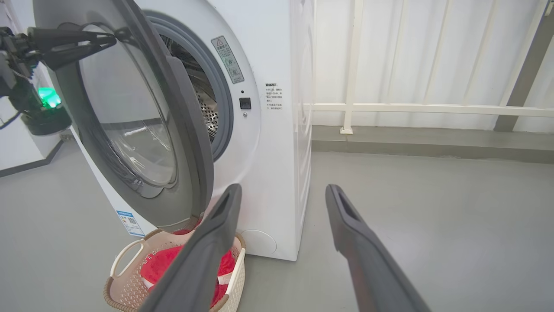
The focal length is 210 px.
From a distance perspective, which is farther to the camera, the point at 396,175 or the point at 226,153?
the point at 396,175

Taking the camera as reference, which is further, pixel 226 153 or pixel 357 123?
pixel 357 123

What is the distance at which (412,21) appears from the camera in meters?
0.98

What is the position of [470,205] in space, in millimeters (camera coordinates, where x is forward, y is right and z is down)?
(731, 699, 187)

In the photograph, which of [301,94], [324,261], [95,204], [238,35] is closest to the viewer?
[238,35]

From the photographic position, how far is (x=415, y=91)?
111.0 centimetres

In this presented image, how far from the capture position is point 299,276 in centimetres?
55.3

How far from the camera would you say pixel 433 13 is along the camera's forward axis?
3.102ft

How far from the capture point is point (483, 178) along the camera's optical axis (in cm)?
86.4

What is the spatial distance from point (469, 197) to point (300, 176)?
0.73 meters

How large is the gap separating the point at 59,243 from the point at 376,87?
1.55 metres

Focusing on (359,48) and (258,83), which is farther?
(359,48)

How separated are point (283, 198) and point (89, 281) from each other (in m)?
0.62

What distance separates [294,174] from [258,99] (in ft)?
0.56

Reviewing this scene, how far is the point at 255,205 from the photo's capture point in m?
0.50

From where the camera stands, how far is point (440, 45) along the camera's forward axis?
965 millimetres

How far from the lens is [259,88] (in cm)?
37.0

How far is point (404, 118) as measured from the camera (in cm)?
122.4

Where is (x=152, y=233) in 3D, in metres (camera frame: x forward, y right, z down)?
(0.551, -0.320, 0.211)

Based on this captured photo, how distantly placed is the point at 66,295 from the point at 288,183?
69.5 centimetres

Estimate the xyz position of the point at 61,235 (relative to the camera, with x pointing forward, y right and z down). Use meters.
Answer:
(0.760, -0.798, 0.309)

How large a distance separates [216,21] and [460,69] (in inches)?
48.89

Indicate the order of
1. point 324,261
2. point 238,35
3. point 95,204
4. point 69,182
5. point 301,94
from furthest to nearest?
point 69,182
point 95,204
point 324,261
point 301,94
point 238,35
